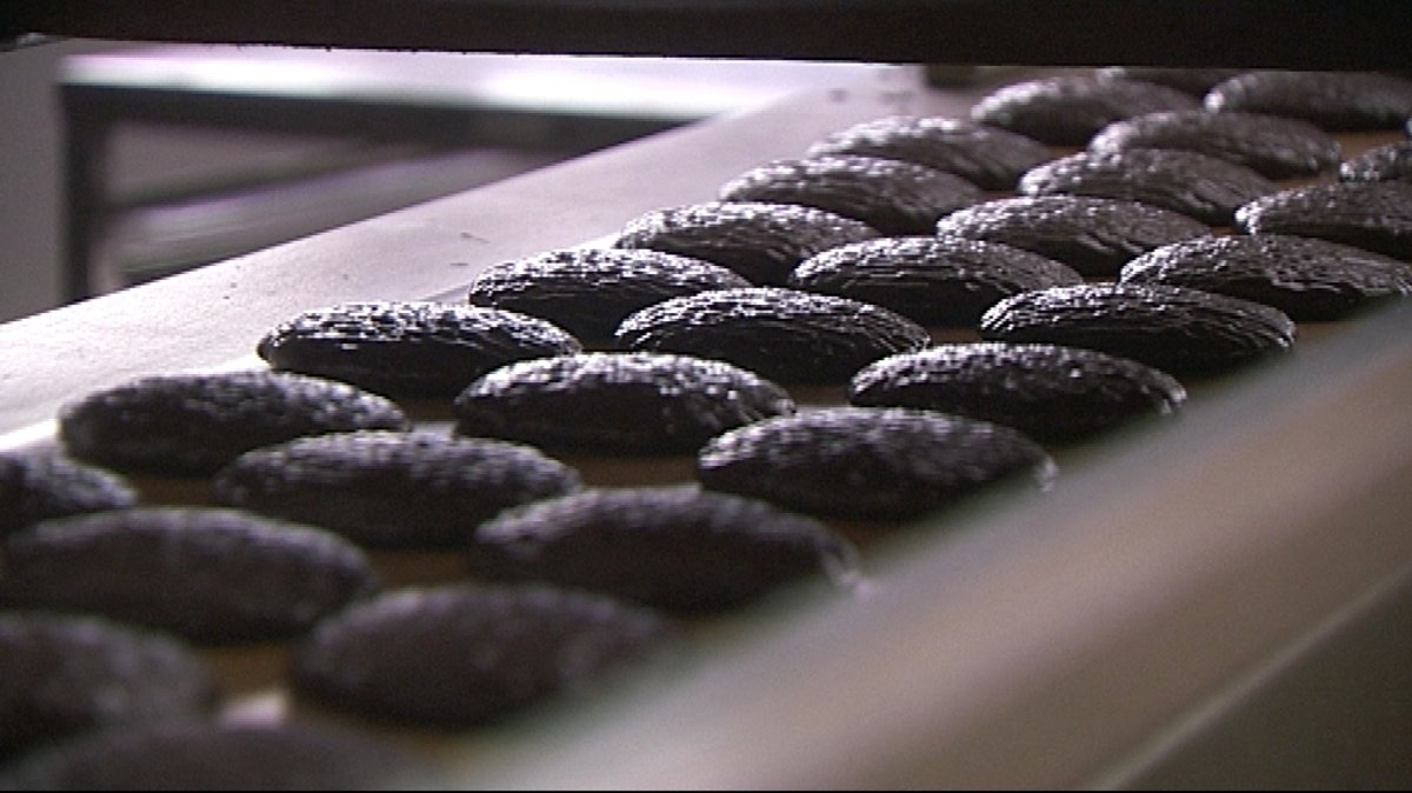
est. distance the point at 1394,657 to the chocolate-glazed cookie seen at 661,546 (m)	0.168
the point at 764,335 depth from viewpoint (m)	0.752
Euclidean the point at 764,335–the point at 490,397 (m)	0.081
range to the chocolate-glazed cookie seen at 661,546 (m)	0.587
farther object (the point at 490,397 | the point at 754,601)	point at 490,397
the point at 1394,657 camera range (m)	0.670
